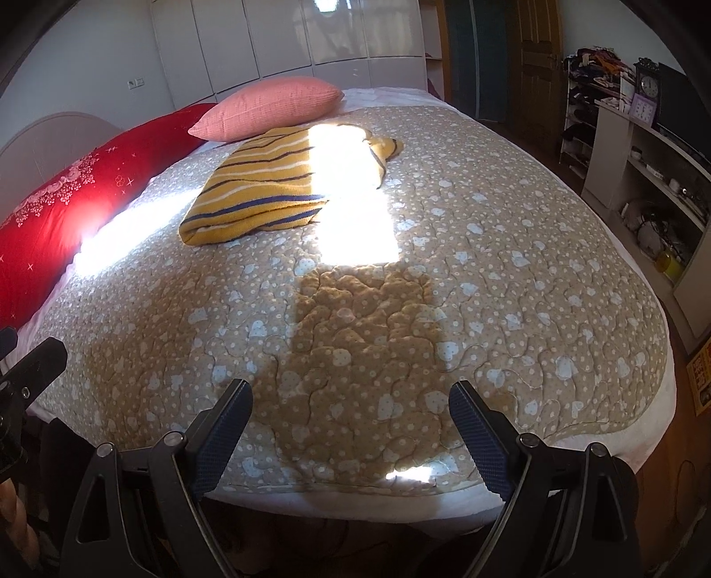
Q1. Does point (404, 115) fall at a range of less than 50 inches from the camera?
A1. yes

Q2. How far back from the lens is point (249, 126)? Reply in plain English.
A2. It's about 22.5 inches away.

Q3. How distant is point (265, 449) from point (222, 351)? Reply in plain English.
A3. My estimate is 3.0 inches.

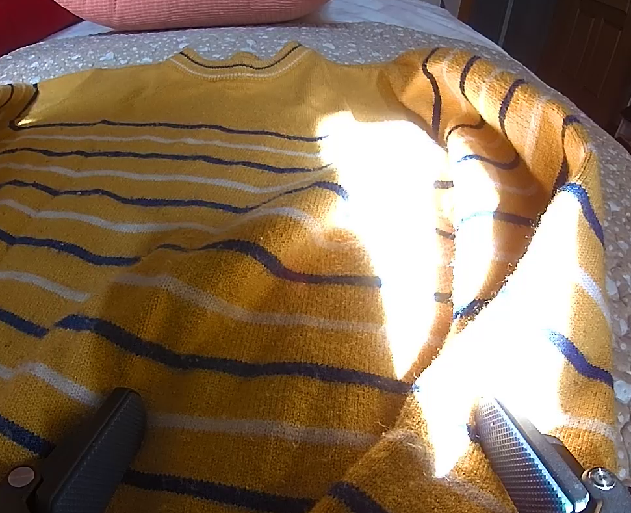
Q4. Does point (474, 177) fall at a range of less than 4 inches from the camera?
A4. no

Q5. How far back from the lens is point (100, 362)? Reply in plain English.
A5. It's about 4.0 inches away.

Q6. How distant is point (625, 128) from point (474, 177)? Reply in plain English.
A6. My estimate is 92.4 inches.

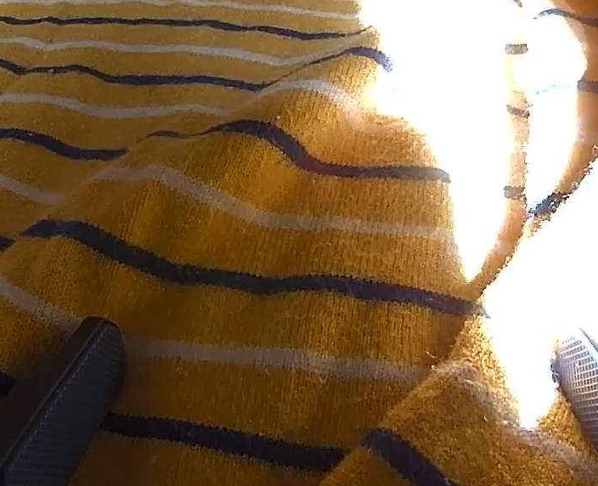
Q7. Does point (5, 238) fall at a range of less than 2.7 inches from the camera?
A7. no

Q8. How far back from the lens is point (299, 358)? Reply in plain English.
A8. It's about 4.5 inches away.

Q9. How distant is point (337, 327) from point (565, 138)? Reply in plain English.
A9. My estimate is 3.2 inches.

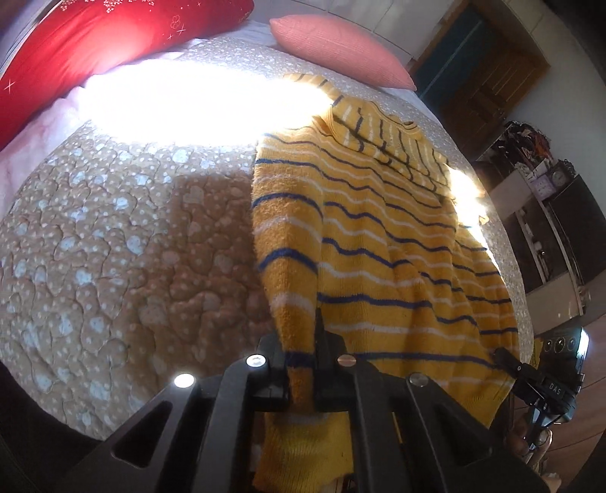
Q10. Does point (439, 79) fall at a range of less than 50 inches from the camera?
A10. no

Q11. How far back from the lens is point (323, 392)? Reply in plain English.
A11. It's about 2.6 inches away.

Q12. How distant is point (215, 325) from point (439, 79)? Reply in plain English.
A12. My estimate is 144.2 inches.

